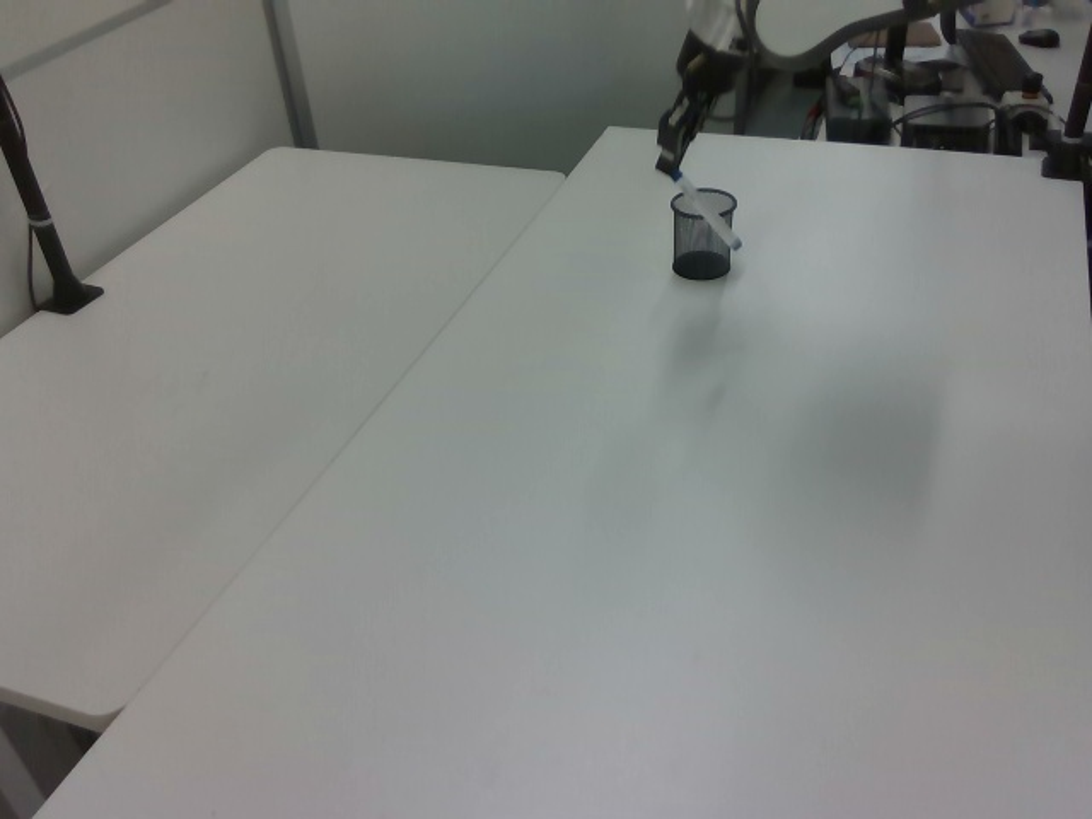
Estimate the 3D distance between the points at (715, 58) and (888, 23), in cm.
23.0
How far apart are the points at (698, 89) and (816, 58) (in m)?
0.195
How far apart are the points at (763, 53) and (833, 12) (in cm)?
8.0
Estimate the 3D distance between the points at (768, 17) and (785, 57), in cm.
4.0
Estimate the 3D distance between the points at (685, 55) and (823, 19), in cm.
22.5
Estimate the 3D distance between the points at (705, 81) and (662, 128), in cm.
7.1
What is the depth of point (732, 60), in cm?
113.5
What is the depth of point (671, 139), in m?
1.193
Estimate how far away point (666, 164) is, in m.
1.254
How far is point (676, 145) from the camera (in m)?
1.206
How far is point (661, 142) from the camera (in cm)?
121.9
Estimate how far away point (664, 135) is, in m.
1.196
